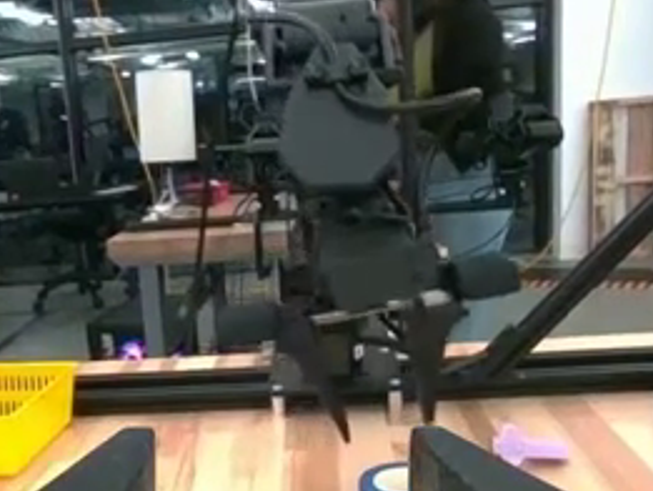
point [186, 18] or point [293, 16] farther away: point [186, 18]
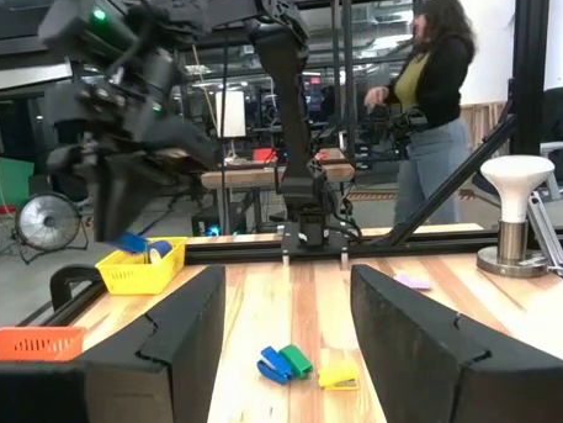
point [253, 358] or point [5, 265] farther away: point [5, 265]
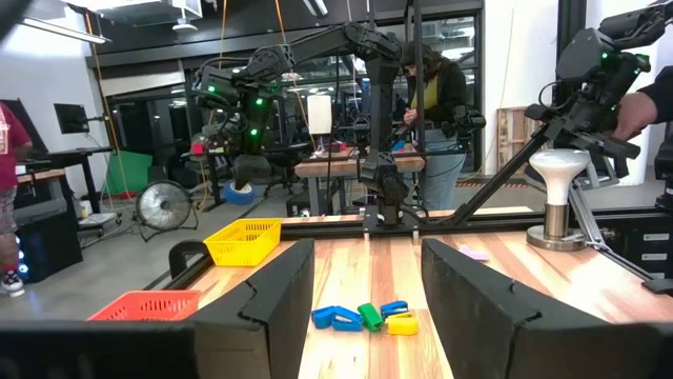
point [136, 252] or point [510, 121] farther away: point [510, 121]
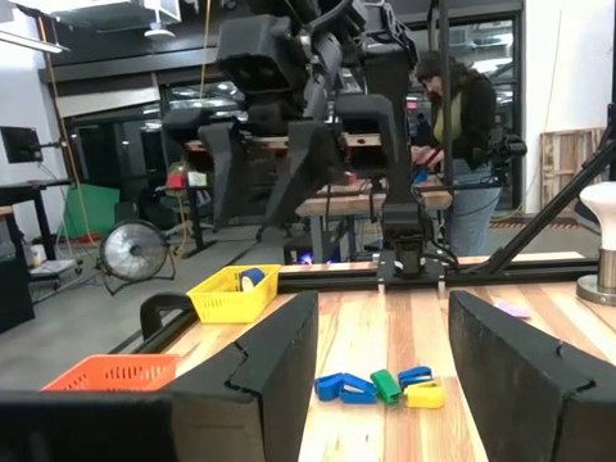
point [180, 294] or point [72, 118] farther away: point [72, 118]
